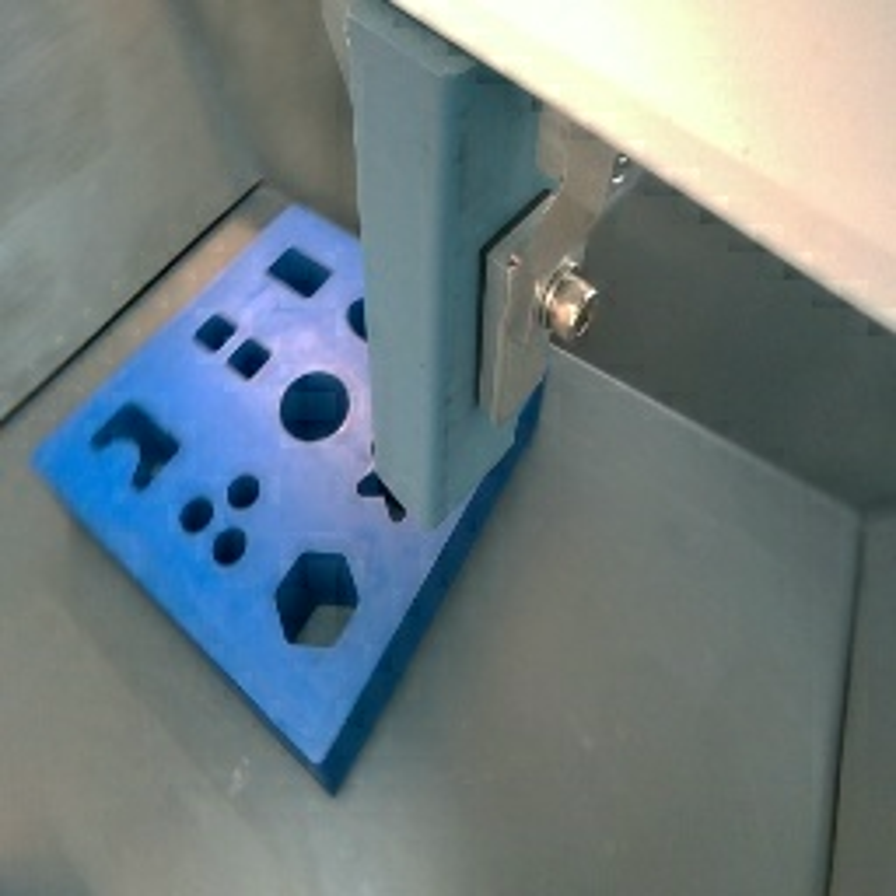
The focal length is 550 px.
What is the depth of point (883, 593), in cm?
32.2
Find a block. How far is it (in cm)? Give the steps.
Pixel: (229, 463)
Edge pixels: (168, 322), (439, 605)
Size in the image = √((439 − 168)² + (605 − 322)²) = 392 px
Physical size ≈ 23.2 cm
Distance = focal length × physical size ÷ size in the image = 550 × 23.2 ÷ 392 = 32.6 cm
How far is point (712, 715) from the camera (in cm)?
30.1
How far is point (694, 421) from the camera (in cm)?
39.6
